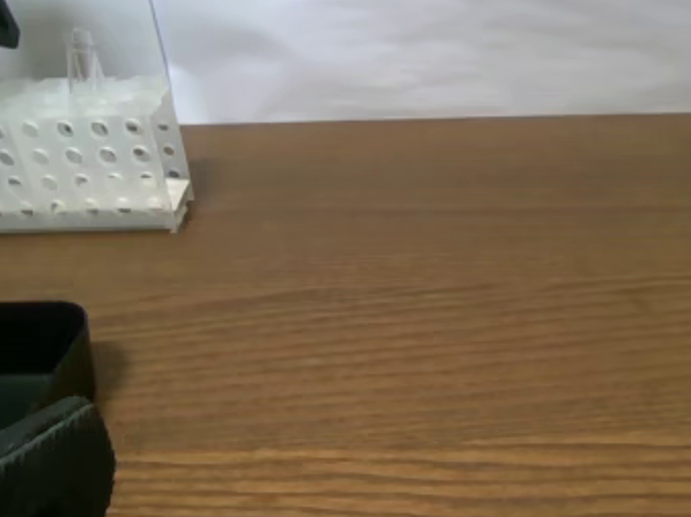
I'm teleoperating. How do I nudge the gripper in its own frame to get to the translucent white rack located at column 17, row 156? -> In gripper coordinates, the offset from the fingertips to the translucent white rack located at column 17, row 156 is 281 millimetres left, 90 millimetres down and 336 millimetres forward.
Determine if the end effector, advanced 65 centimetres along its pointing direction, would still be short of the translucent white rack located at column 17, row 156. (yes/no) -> No.
